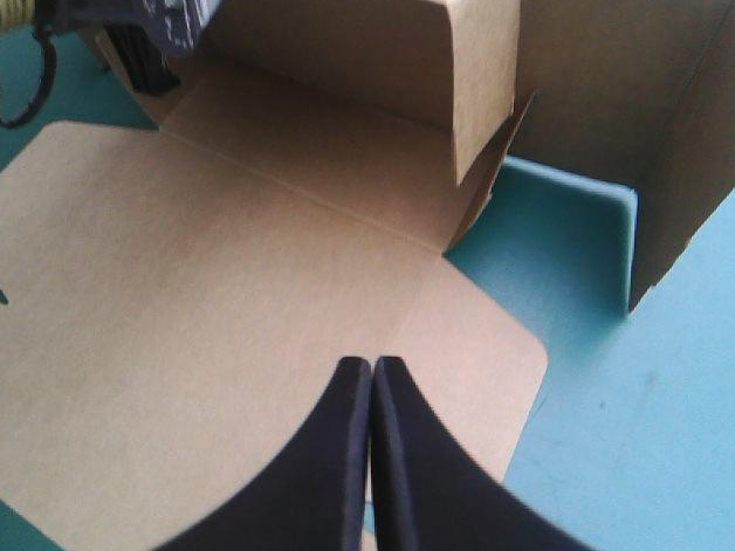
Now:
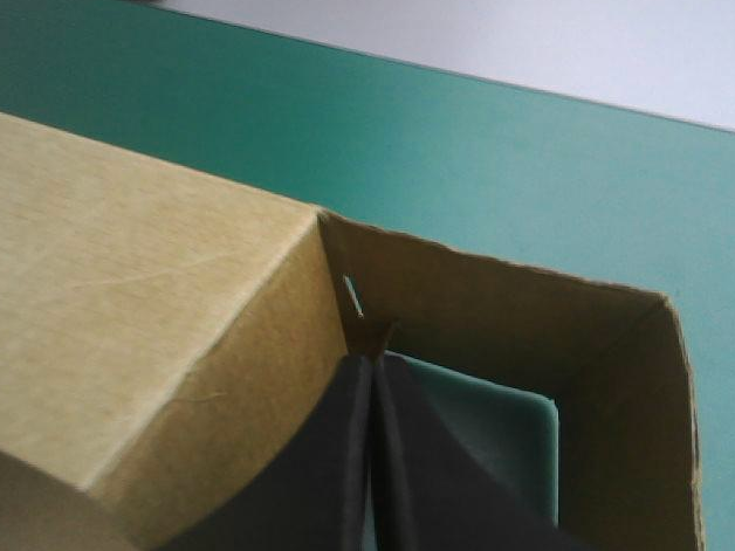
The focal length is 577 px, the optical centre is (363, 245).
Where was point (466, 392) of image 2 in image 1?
[566, 194]
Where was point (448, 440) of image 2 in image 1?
on the gripper
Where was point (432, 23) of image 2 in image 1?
out of view
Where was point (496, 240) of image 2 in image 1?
hidden
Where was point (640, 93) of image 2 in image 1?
hidden
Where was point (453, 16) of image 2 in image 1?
out of view
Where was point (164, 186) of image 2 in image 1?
out of view
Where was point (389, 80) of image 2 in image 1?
out of view
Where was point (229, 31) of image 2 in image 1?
out of view
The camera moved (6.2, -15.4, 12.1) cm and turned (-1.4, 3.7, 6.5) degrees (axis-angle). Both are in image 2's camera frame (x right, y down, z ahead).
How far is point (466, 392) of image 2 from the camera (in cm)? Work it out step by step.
Same point in image 1: (566, 194)
Lens distortion: small
Corrected for the turn = (566, 194) rotated by (1.4, -3.7, -6.5) degrees = (518, 161)
Disparity in y = 161 - 392 = -231 px
Pixels from centre = 161 - 245 = -84 px
Depth = (focal length * move down - pixels from centre * move ahead) / disparity = (577 * (-15.4) - (-84) * 12.1) / (-231) = (-8885.8 - (-1016.4)) / (-231) = -7869.4 / (-231) = 34.1 cm
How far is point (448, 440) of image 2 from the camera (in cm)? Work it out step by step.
Same point in image 1: it moves with the camera, so can't triangulate
Depth by eye ≈ 8.7 cm
